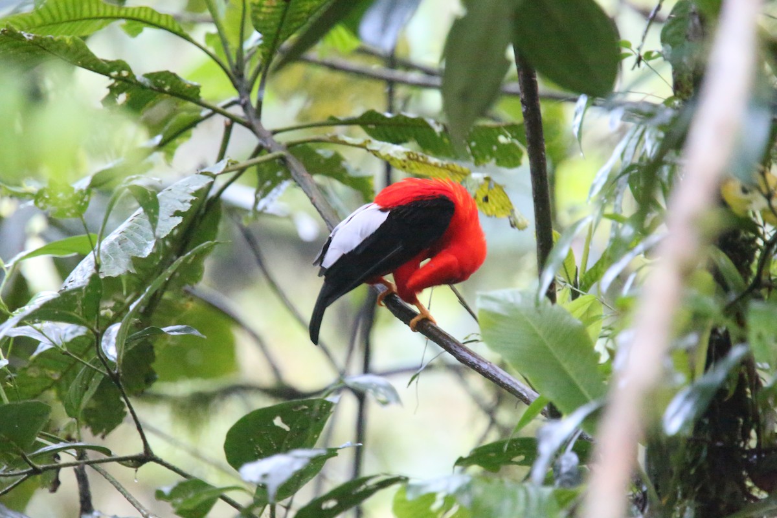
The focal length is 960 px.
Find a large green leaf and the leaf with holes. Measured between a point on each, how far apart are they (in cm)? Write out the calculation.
Large green leaf: at (439, 139), depth: about 127.7 cm
Leaf with holes: at (407, 158), depth: about 116.5 cm
Offset in the image plane: about 5.9 cm
Depth offset = 127.7 - 116.5 = 11.2 cm
Straight-line distance = sqrt(offset in the image plane^2 + depth offset^2) = sqrt(5.9^2 + 11.2^2) = 12.7 cm
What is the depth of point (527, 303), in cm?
81.8
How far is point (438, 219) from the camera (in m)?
1.32
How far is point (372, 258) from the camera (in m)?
1.25
